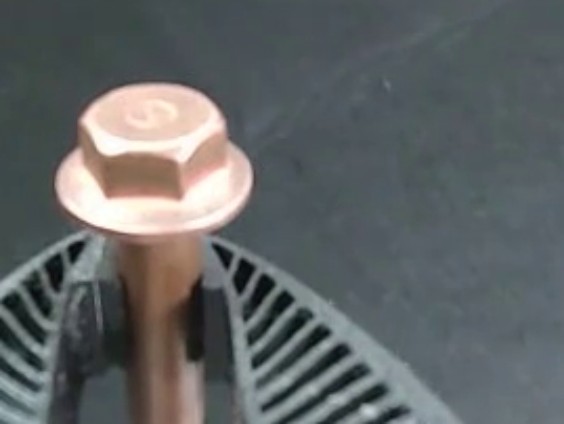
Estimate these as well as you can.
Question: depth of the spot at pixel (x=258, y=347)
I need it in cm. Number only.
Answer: 10.6

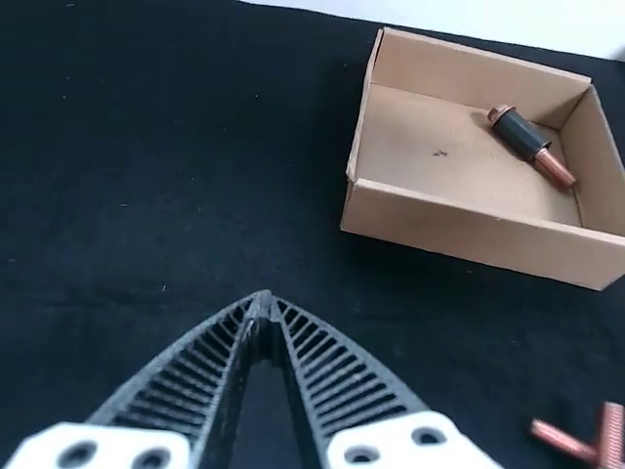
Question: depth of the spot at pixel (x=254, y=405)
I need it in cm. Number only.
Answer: 18.9

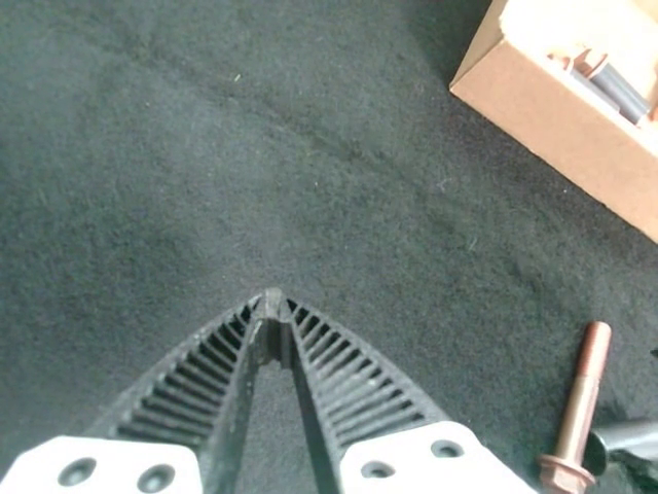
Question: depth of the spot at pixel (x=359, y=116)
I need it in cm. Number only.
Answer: 19.4

